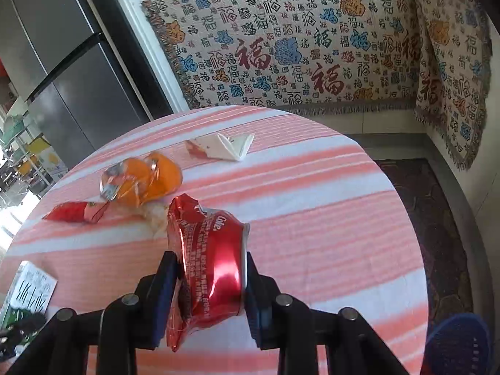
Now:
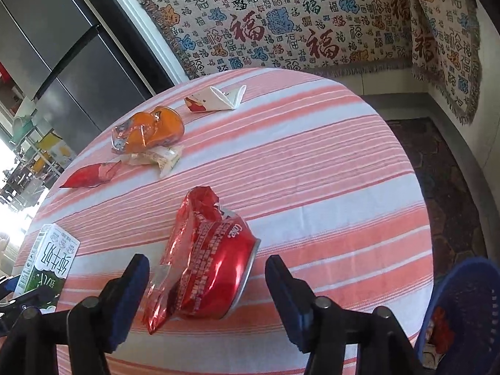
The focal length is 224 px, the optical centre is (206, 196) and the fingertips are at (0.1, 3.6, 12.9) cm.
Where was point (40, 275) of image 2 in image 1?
[16, 312]
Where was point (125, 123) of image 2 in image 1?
[117, 166]
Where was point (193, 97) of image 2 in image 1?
[195, 141]
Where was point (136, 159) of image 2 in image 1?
[127, 208]
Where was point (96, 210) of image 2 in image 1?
[78, 254]
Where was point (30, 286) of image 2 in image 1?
[7, 322]
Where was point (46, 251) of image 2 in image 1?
[20, 289]
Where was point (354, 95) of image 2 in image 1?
[370, 160]
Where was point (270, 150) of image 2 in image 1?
[278, 226]
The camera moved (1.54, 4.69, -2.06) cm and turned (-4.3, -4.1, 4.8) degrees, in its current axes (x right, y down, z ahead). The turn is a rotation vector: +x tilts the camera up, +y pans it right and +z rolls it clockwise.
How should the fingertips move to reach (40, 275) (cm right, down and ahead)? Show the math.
In image 1: (16, 312)
Lens distortion: too large to triangulate
Estimated depth: about 18.8 cm
Right of the camera: about -18.5 cm
Down from the camera: about 8.7 cm
Offset = (right, down, depth) - fingertips = (-18.5, 8.7, 18.8) - (0.1, 3.6, 12.9) = (-18.6, 5.1, 5.9) cm
Would the fingertips close on that exact spot? no
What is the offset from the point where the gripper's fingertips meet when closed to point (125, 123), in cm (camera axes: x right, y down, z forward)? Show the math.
In image 1: (117, 166)
Lens distortion: too large to triangulate
Estimated depth: about 23.6 cm
Right of the camera: about -9.3 cm
Down from the camera: about -8.4 cm
Offset = (right, down, depth) - fingertips = (-9.3, -8.4, 23.6) - (0.1, 3.6, 12.9) = (-9.4, -12.0, 10.7) cm
Would the fingertips close on that exact spot? no
